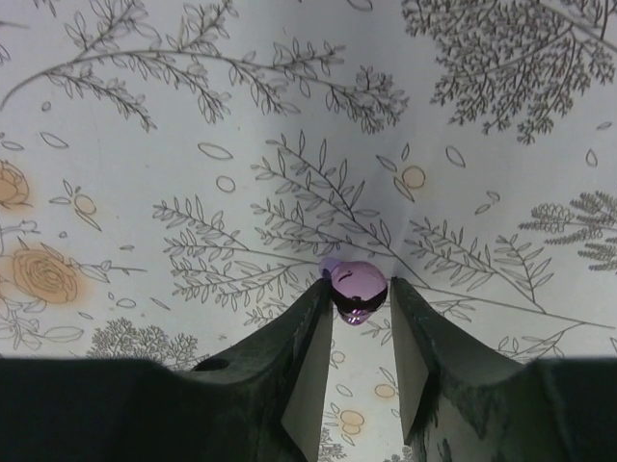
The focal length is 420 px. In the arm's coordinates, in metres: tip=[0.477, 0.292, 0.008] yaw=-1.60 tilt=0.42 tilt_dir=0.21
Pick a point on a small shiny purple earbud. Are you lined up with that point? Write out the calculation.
Small shiny purple earbud: pixel (358, 279)
Where the gripper would land: (361, 286)
Gap right in the image ≈ 0.000 m
Gap up in the image ≈ 0.005 m
Image right, in the arm's axes = (cos(yaw), sin(yaw)) = (cos(-1.60), sin(-1.60)) = (-0.029, -1.000)
Image up, in the arm's axes = (-sin(yaw), cos(yaw)) = (1.000, -0.029)
Move = gap right · image right + gap up · image up = 0.000 · (-0.029, -1.000) + 0.005 · (1.000, -0.029) = (0.005, 0.000) m
Target = tip + move = (0.477, 0.292) + (0.005, 0.000) = (0.482, 0.292) m
Distance to move = √(0.005² + 0.000²) = 0.005 m
Lined up (within 0.02 m)? 0.005 < 0.02, so yes
